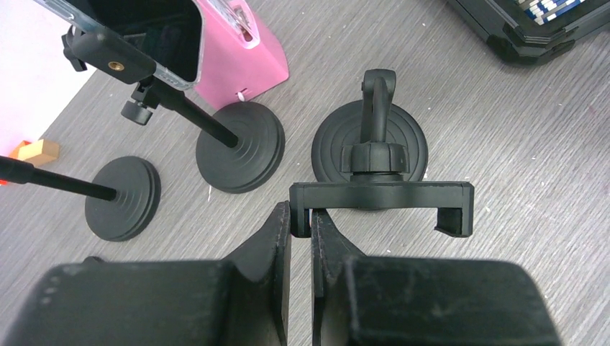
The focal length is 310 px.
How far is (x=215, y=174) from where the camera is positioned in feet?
1.175

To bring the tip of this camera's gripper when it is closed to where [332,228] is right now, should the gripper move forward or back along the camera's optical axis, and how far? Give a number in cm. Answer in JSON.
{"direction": "back", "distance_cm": 3.8}

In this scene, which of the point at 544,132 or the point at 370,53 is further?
the point at 370,53

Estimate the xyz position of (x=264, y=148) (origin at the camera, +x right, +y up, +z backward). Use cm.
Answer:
(-4.5, 2.7, -34.5)

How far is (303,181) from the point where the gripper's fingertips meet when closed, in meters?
0.190

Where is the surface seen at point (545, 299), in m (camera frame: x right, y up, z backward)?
(0.192, -0.100, -0.246)

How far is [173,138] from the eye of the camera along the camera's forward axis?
41.4 cm

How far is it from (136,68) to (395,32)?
0.937 feet

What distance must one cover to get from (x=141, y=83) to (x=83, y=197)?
294 mm

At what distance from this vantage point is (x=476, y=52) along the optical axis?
317mm

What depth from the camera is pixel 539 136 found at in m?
0.279

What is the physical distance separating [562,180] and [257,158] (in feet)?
0.936

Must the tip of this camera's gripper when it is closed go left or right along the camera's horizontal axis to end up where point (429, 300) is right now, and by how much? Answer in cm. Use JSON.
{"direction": "right", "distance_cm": 1.6}

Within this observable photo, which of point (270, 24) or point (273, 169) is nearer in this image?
point (273, 169)

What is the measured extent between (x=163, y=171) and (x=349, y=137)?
24.9cm

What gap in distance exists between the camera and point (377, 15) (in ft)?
1.205

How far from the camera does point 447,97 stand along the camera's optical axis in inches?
12.39

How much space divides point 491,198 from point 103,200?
0.442 meters

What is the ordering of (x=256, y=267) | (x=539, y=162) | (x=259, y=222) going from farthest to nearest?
1. (x=259, y=222)
2. (x=539, y=162)
3. (x=256, y=267)

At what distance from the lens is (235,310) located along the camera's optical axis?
4.2 cm

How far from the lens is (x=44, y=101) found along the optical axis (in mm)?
497

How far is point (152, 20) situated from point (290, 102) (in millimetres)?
197

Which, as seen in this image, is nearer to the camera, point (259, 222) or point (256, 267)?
point (256, 267)

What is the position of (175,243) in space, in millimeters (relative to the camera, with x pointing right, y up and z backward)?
(-153, -82, -368)

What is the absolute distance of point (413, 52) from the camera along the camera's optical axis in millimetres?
340

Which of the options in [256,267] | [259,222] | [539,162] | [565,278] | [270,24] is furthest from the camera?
[270,24]

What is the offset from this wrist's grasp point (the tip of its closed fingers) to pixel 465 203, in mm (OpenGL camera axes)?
(68, 6, 24)
